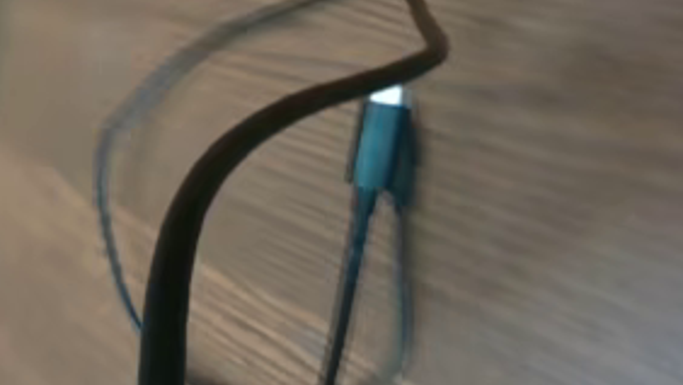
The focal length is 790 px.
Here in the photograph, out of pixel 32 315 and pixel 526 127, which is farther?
pixel 32 315

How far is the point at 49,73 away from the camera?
43.3cm

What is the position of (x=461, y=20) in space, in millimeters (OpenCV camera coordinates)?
(43, -64, 306)

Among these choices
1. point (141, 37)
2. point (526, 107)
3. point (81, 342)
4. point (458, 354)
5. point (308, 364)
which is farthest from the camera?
point (81, 342)

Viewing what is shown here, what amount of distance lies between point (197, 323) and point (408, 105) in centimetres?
15.4

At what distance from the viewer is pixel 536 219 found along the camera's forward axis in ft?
0.981

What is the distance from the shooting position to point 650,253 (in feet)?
0.922

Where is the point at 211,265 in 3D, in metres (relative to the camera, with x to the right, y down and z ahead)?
(-0.063, 0.035, 0.380)

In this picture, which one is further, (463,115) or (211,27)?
(211,27)

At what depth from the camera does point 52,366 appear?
0.451 meters

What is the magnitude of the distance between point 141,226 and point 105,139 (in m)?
0.053

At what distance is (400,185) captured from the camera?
12.76 inches

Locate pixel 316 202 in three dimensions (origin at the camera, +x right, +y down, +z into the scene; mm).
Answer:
(-12, 4, 346)

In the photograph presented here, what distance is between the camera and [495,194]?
1.002 ft

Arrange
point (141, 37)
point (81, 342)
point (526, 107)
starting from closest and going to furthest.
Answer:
point (526, 107) → point (141, 37) → point (81, 342)

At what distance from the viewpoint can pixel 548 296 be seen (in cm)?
29.9

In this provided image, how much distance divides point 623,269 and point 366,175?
0.319 ft

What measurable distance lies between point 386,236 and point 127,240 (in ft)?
0.504

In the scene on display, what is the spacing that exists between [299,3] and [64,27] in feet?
0.522

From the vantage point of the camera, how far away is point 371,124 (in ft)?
1.068

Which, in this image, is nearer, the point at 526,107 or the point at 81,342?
the point at 526,107

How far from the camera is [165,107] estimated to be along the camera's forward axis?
0.387 metres

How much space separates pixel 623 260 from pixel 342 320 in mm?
113
